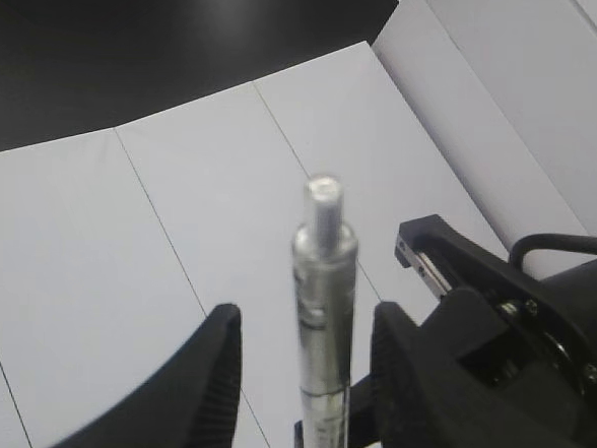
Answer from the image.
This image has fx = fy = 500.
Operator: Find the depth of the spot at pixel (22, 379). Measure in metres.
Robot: 0.906 m.
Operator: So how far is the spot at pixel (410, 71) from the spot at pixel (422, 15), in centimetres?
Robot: 14.9 cm.
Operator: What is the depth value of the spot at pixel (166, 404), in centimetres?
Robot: 7.9 cm.
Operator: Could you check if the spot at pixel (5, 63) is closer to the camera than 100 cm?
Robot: No.
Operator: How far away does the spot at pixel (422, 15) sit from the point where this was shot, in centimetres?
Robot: 123.2 cm.
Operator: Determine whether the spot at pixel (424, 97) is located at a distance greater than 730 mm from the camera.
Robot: Yes.
